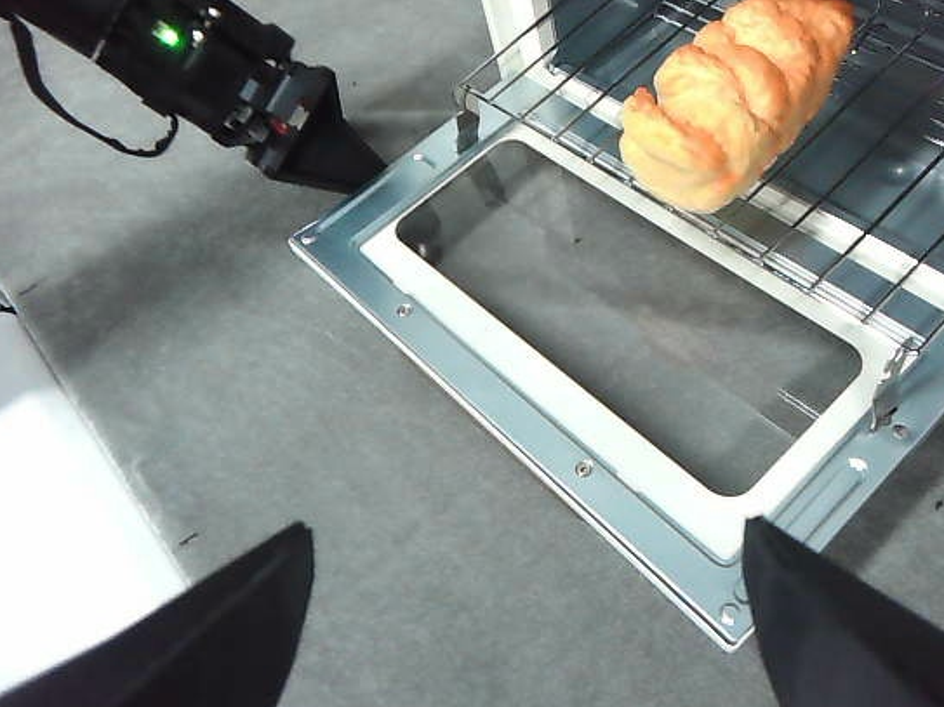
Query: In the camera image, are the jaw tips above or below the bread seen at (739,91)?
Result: below
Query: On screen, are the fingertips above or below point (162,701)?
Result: above
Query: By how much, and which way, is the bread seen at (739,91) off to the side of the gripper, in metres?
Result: right by 0.080 metres
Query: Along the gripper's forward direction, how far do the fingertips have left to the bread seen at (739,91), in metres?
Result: 0.208 metres
